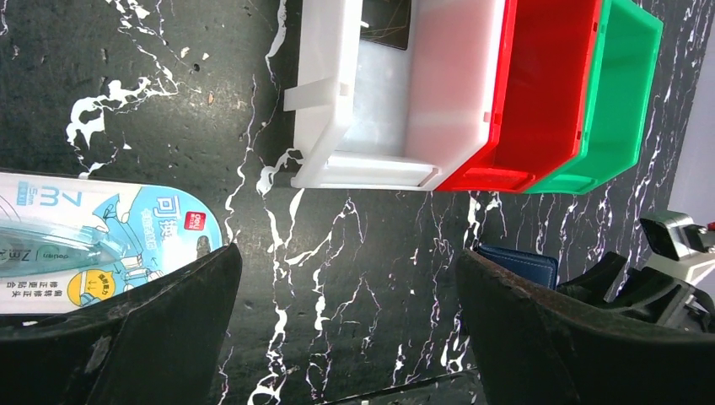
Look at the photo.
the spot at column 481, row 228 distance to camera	38.4 centimetres
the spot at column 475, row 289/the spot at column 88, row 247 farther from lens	the spot at column 88, row 247
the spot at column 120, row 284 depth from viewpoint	21.5 centimetres
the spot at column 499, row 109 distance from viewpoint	24.9 centimetres
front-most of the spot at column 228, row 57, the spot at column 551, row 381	the spot at column 551, row 381
